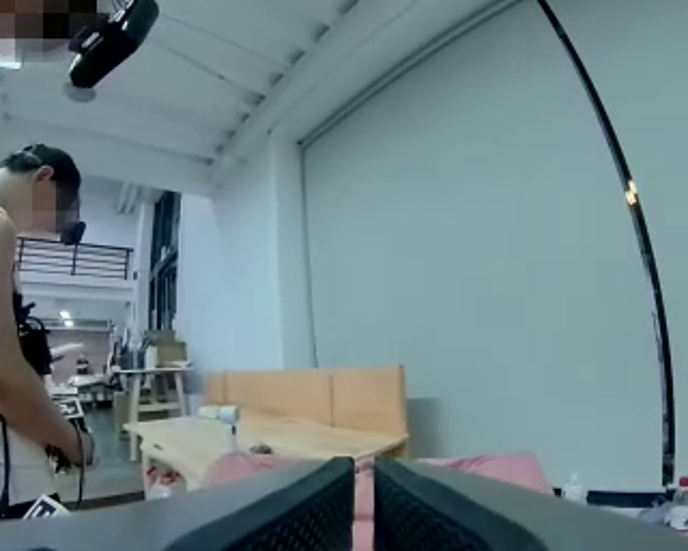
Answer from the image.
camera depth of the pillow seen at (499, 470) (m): 0.45
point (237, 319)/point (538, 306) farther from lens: point (237, 319)
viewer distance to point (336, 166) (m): 1.98
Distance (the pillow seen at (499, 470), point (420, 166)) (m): 1.35
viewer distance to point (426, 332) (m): 1.38
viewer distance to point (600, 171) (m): 0.91
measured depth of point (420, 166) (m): 1.50
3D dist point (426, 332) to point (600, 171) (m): 0.93
